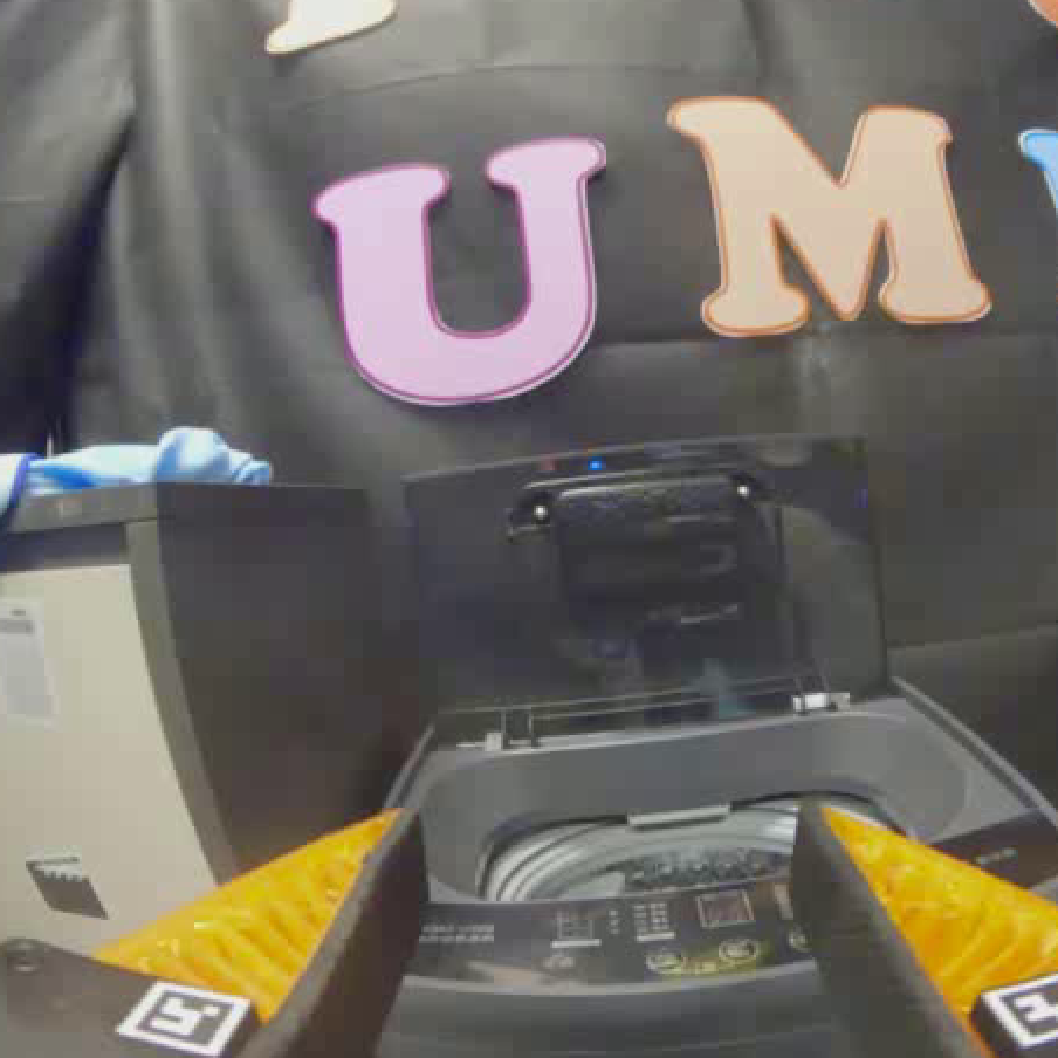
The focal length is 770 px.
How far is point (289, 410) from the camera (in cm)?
72.3
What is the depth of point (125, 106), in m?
0.673
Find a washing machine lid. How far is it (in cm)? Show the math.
Location: (654, 567)
Opposite edges: (419, 610), (876, 559)
Apparent span = √((876 - 419)² + (610 - 559)²) = 460 px
True span ≈ 34.3 cm
Depth = focal length × true span / apparent span = 770 × 34.3 / 460 = 57.4 cm
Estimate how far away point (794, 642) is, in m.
0.555
